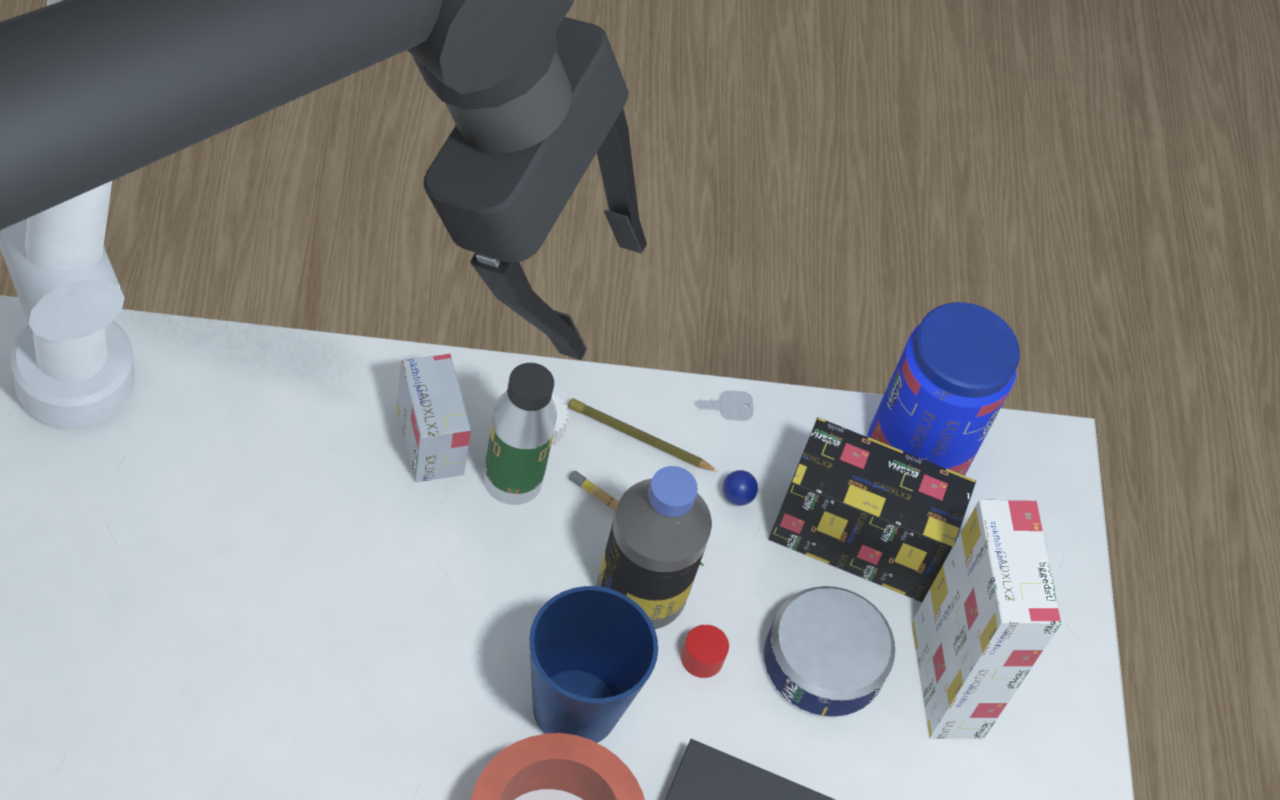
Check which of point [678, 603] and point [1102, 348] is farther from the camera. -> point [1102, 348]
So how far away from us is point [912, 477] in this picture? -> 146 centimetres
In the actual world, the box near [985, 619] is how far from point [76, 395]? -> 62 centimetres
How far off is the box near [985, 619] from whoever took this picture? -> 133 centimetres
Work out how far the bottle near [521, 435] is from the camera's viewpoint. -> 142 centimetres
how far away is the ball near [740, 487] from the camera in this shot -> 150 centimetres
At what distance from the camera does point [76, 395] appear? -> 144 centimetres
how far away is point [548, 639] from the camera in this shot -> 137 centimetres
